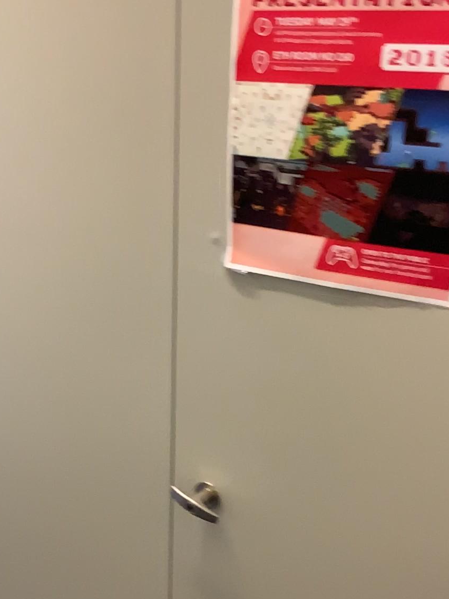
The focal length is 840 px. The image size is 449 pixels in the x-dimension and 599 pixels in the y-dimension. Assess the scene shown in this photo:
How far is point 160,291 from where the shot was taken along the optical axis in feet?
3.83

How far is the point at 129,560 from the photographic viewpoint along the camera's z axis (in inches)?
52.3

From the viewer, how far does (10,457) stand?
1432mm

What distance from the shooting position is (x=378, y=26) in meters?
0.92

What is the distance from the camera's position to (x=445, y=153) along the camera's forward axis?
0.91 meters

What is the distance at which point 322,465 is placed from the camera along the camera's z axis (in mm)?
1087

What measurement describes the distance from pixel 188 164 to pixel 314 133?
0.19m

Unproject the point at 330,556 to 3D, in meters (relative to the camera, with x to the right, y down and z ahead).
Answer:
(0.14, 0.34, 1.11)

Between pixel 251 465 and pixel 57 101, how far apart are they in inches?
22.6

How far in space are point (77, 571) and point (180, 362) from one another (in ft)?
1.56

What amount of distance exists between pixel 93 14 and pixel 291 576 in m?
0.80

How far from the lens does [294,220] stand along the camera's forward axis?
1026 millimetres

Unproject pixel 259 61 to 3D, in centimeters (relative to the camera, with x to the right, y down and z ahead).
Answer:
(4, -27, 100)

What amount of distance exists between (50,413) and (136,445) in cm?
18

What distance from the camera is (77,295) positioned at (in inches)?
49.5

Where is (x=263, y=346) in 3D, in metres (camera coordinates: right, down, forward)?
(0.05, 0.06, 1.10)

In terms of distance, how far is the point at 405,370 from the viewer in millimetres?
993
